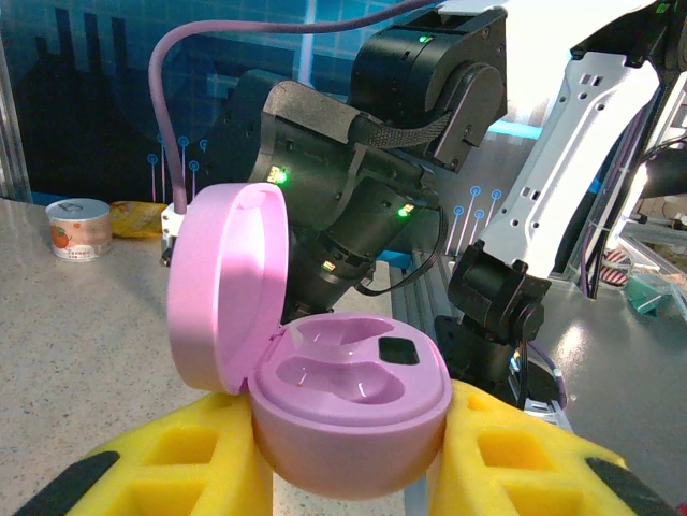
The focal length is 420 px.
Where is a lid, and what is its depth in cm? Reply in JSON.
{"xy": [218, 258], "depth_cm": 6.3}
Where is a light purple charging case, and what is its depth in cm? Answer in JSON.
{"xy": [349, 421], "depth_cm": 6.5}
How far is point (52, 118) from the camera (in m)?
0.700
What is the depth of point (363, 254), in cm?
25.3
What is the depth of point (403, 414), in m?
0.067
